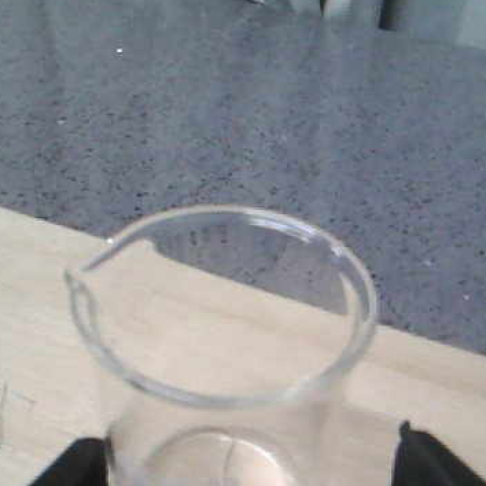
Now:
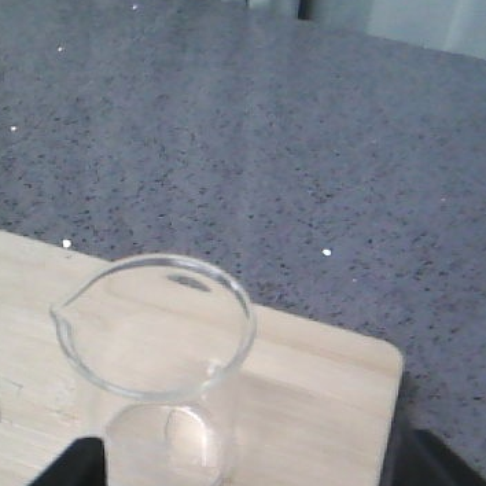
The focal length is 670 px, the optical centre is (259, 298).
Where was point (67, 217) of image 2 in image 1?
[115, 213]
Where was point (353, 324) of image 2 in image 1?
[472, 349]
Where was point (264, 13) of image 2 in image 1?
[341, 23]
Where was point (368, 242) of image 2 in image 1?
[480, 253]
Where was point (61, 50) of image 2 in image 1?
[120, 51]
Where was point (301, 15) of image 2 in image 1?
[382, 26]
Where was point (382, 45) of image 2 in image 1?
[476, 55]
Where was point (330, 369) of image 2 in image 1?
[452, 402]
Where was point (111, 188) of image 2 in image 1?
[167, 185]
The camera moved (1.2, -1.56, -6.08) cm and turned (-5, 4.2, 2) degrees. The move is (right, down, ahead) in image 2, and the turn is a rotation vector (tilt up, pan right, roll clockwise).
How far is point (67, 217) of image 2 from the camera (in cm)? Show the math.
In image 1: (115, 213)
Lens distortion: small
With the camera's turn undone = (115, 213) rotated by (5, -4.2, -2) degrees = (56, 157)
Parallax in y = 157 − 217 = -60 px
Pixels from centre = 157 − 298 = -141 px
Depth = (focal length × move down − pixels from centre × move ahead) / parallax = (670 × (-1.56) − (-141) × (-6.08)) / (-60) = (-1045.2 − 857.28) / (-60) = -1902.48 / (-60) = 31.7 cm
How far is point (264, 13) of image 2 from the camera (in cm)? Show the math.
In image 1: (341, 23)
Lens distortion: small
With the camera's turn undone = (341, 23) rotated by (5, -4.2, -2) degrees = (283, -48)
Parallax in y = -48 − 13 = -61 px
Pixels from centre = -48 − 298 = -346 px
Depth = (focal length × move down − pixels from centre × move ahead) / parallax = (670 × (-1.56) − (-346) × (-6.08)) / (-61) = (-1045.2 − 2103.68) / (-61) = -3148.88 / (-61) = 51.6 cm
